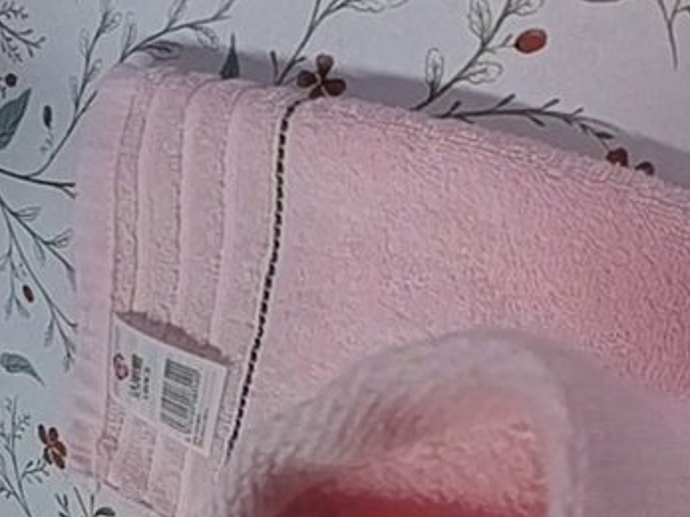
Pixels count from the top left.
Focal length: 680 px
Q: Given 480 mm, is point (30, 120) nearer the camera than that?
A: Yes
Q: distance point (28, 146) and point (253, 205)
Use millimetres. Reply in plain English.
A: 121 mm
Q: Can you tell if point (108, 370) is more than 500 mm away from the camera?
A: No
Q: If you stretched a string from point (227, 0) straight to point (559, 253), how long would it be, in millimetres? Reply in plain English.
A: Approximately 121 mm.
Q: If you measured from the camera, would point (494, 508) or point (28, 146) be closer? Reply in plain English.
A: Going with point (494, 508).
Q: How far is point (559, 253) from me, looking through this camera, in millimetres? Reply in plain English.
A: Roughly 144 mm.
Q: what depth is point (227, 0) at
Use millimetres. Reply in plain English.
A: 192 mm.
